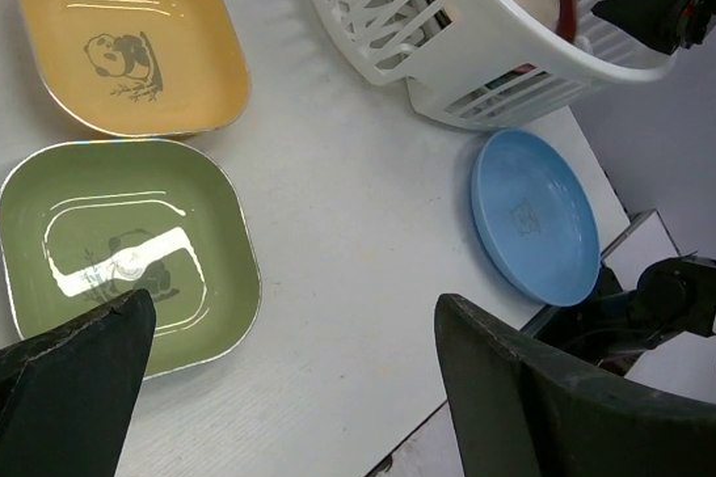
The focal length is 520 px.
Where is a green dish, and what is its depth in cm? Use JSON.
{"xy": [102, 220], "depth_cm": 32.6}
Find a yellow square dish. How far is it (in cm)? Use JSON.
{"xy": [131, 34], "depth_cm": 37.6}
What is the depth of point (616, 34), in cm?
57.6
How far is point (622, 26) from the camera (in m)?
0.494
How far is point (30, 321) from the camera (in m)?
0.283
